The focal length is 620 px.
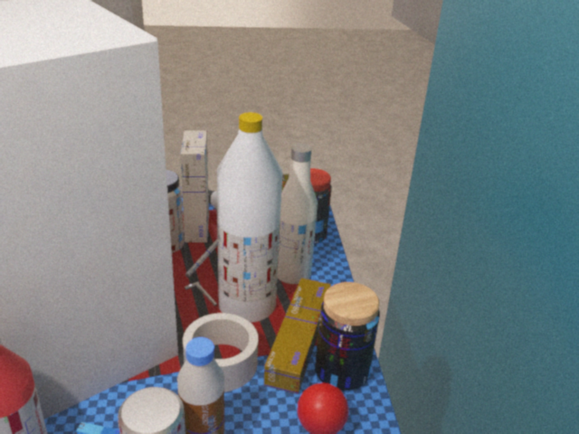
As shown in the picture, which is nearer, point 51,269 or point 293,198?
point 51,269

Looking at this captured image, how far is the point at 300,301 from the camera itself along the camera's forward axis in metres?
0.91

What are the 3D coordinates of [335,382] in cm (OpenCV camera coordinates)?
(6.0, 21.7, 81.5)

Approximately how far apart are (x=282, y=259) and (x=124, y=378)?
30.3cm

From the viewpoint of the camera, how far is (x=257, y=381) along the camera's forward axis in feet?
2.74

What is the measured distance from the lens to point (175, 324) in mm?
832

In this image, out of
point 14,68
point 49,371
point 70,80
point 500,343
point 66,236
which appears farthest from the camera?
point 500,343

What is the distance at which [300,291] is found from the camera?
932mm

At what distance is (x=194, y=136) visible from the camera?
1.05 m

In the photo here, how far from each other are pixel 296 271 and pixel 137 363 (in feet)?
0.96

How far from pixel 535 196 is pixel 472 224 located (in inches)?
7.71

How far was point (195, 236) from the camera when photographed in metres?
1.08

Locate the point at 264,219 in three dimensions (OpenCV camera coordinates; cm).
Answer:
(-3.3, 0.3, 83.3)

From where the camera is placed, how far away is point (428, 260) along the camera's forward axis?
1.18 meters

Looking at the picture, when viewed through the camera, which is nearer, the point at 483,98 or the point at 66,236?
the point at 66,236

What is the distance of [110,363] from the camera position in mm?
791

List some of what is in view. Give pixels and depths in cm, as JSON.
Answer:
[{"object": "bottle", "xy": [297, 219], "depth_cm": 93.9}, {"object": "jar", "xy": [346, 335], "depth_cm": 76.7}, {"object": "ball", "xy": [322, 409], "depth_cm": 73.1}, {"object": "pencil", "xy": [202, 259], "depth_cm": 103.7}]

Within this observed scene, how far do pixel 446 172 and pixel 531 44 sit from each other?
0.33 m
